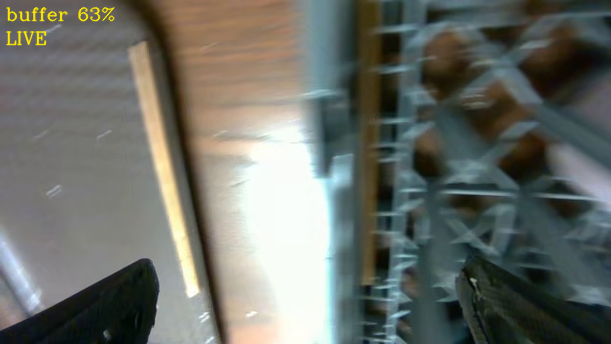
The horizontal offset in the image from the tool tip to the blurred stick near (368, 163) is 1.7 in right.
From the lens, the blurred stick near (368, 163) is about 7.9 in away.
